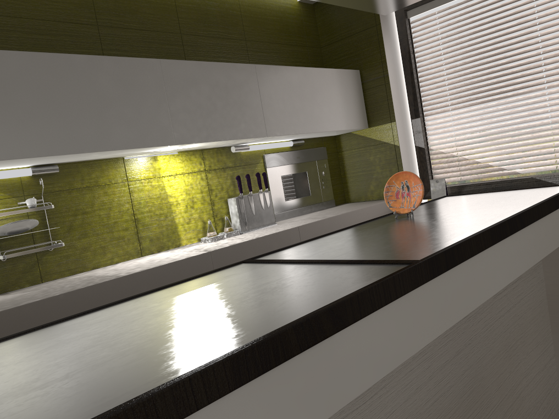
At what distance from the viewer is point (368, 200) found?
148 inches

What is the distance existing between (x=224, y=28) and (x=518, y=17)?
183 centimetres

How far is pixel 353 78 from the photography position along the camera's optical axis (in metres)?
3.55

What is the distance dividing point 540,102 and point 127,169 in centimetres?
248

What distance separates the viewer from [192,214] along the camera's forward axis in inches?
114

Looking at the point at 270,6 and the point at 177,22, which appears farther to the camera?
the point at 270,6

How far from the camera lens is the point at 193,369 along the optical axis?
71cm

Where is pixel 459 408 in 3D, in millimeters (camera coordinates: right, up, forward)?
(616, -681, 1667)

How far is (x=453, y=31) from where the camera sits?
11936 millimetres

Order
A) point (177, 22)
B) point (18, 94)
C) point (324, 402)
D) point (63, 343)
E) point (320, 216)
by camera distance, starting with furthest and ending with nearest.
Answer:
point (320, 216) → point (177, 22) → point (18, 94) → point (63, 343) → point (324, 402)

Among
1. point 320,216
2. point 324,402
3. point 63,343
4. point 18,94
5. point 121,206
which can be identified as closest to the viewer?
point 324,402

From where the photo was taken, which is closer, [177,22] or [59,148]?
[59,148]

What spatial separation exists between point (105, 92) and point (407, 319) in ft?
5.66

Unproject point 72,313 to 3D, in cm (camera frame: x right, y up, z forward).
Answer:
(-81, -41, 191)

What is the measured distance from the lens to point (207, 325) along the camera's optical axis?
3.10ft

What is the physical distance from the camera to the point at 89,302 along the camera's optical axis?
1.96 metres

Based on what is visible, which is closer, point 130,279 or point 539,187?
point 130,279

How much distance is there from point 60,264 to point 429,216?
1712mm

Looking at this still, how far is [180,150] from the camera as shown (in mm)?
2782

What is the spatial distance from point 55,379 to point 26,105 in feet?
4.98

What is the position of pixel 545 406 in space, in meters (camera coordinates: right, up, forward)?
(1.22, -0.90, 2.23)

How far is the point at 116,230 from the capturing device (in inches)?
100

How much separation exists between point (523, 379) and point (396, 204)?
920mm
